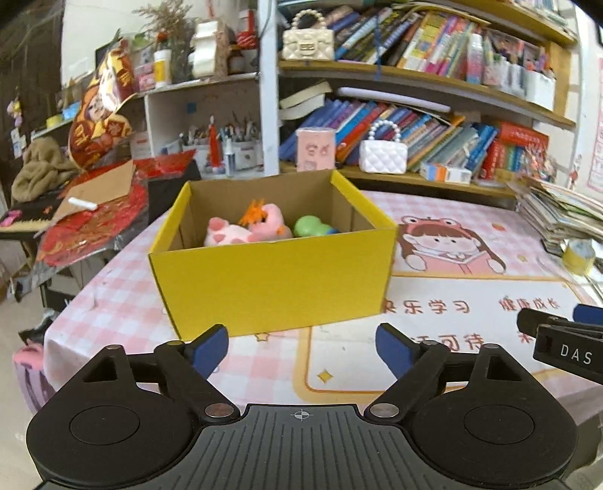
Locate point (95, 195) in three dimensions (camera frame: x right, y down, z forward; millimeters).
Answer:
(-567, -177, 600)

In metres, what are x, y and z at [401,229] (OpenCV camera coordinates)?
(0.189, -0.059, 0.516)

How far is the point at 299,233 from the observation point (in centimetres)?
43.7

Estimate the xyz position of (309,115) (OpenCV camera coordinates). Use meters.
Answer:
(0.017, -0.393, 0.699)

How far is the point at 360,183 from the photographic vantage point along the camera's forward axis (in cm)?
73.9

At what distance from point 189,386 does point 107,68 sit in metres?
1.003

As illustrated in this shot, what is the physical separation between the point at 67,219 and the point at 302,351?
0.686m

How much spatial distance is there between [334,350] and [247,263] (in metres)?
0.129

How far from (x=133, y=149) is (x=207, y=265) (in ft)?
2.776

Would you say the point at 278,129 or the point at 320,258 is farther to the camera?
the point at 278,129

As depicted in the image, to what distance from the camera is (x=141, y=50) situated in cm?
71.8

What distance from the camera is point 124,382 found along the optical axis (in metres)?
0.063

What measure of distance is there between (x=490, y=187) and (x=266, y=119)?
65.2 cm

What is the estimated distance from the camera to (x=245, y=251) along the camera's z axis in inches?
9.42

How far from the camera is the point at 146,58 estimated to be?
734 mm

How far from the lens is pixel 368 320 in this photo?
32.0 cm

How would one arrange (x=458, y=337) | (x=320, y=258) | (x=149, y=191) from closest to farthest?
(x=320, y=258), (x=458, y=337), (x=149, y=191)

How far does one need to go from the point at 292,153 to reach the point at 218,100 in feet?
1.370

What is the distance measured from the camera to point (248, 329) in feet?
0.966

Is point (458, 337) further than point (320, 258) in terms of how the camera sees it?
Yes

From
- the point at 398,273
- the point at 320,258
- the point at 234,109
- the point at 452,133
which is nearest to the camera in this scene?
the point at 320,258

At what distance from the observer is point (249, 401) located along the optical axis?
0.758 ft

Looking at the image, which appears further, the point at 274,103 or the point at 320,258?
the point at 274,103
